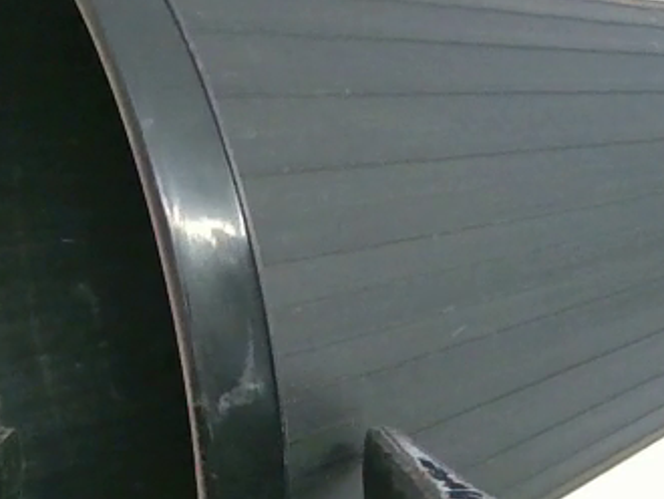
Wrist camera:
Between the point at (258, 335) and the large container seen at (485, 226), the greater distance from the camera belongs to the large container seen at (485, 226).
